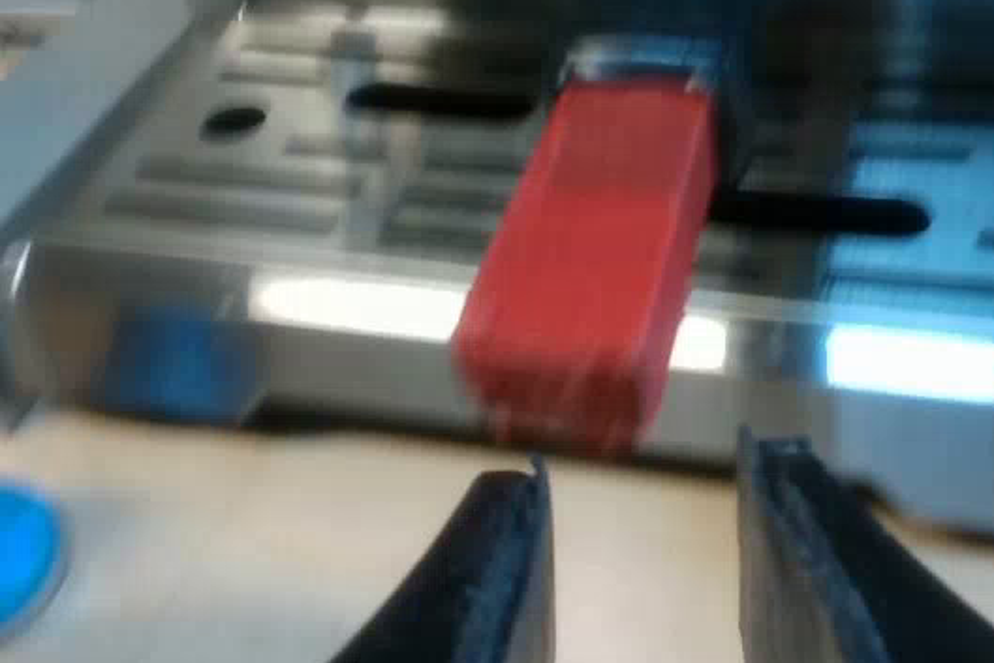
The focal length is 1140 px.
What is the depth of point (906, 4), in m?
0.32
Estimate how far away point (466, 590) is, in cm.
9.2
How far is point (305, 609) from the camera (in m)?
0.28
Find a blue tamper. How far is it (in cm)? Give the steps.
Location: (19, 545)
Endpoints: (34, 491), (34, 618)
Apparent span = 618 - 491 = 127 px
Real span ≈ 3.2 cm
Depth = focal length * real span / apparent span = 1140 * 3.2 / 127 = 28.7 cm
